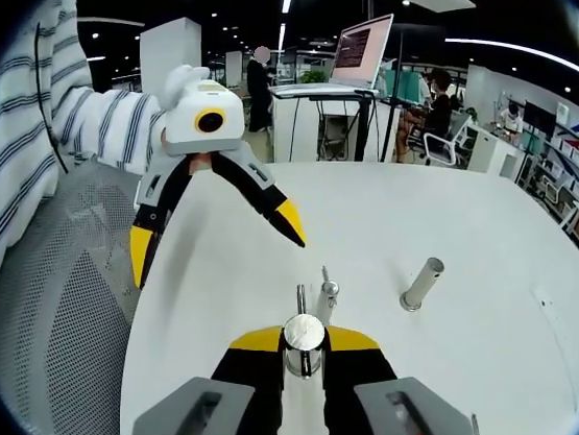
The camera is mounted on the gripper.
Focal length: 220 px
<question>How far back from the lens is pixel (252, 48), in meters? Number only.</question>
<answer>4.035</answer>
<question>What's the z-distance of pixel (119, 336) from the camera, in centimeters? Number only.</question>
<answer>17.8</answer>
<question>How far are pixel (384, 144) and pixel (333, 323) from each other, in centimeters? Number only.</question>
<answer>191.0</answer>
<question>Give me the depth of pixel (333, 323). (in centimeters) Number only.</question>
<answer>19.3</answer>
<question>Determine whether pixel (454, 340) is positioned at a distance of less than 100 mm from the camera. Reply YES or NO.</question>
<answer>NO</answer>
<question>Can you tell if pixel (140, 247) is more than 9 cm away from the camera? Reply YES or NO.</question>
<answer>YES</answer>
